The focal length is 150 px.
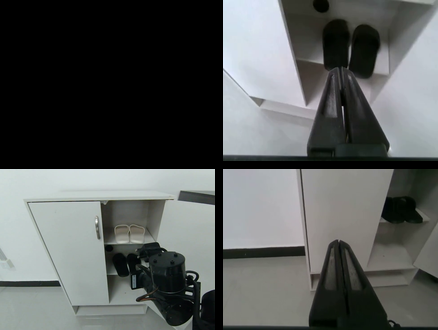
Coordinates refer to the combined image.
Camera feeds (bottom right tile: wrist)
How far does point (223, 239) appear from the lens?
72.0 cm

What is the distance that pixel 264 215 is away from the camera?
2.173ft

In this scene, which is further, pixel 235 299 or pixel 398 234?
pixel 398 234

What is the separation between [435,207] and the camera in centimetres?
51.8

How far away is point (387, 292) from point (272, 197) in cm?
66.2

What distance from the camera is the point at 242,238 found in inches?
28.61

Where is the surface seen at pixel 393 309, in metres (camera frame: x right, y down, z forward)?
(0.264, 0.255, 0.617)

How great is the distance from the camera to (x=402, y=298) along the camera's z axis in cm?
65.8

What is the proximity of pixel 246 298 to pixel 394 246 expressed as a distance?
72.4cm

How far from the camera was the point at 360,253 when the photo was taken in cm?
53.1

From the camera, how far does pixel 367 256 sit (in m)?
0.547

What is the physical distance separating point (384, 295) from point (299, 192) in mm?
563

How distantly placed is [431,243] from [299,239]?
575 mm

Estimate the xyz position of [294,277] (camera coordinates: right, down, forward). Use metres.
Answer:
(-0.176, 0.138, 0.716)

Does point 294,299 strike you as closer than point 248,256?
Yes

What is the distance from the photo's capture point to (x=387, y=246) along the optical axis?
0.715 meters
